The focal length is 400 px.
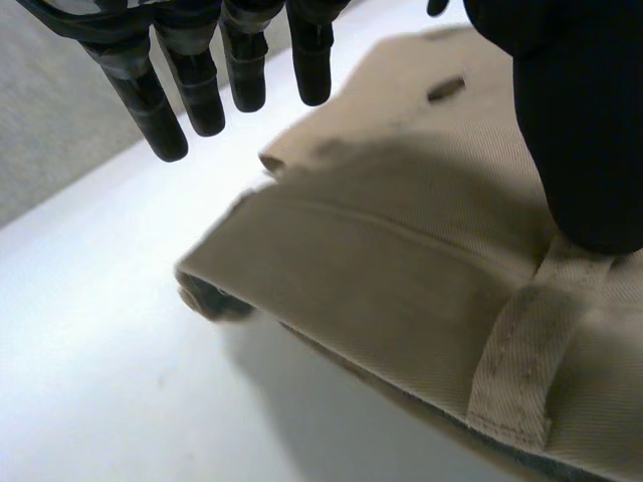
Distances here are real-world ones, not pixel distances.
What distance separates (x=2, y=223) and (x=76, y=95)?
21.3 cm

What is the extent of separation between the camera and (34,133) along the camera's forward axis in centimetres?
54.8

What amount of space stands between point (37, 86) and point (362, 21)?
478 millimetres

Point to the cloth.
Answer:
(402, 261)

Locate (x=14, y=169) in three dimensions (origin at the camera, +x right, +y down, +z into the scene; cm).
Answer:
(-43.4, -10.6, 55.1)

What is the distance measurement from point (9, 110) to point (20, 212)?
0.14 meters

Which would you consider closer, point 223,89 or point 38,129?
point 38,129

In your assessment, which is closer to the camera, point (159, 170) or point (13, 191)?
point (159, 170)

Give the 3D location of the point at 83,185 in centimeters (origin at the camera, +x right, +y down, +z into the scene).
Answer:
(-34.0, -8.4, 55.8)

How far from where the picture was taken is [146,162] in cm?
51.1

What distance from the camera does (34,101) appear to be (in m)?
0.54

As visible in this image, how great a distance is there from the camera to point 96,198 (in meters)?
0.48

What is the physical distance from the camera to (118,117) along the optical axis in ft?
1.96

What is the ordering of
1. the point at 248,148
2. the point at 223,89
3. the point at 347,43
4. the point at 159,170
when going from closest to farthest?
the point at 248,148
the point at 159,170
the point at 347,43
the point at 223,89

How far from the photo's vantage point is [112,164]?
1.907 feet

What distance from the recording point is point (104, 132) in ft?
1.95

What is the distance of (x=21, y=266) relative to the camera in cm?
41.7

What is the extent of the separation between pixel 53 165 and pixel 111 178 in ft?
0.41
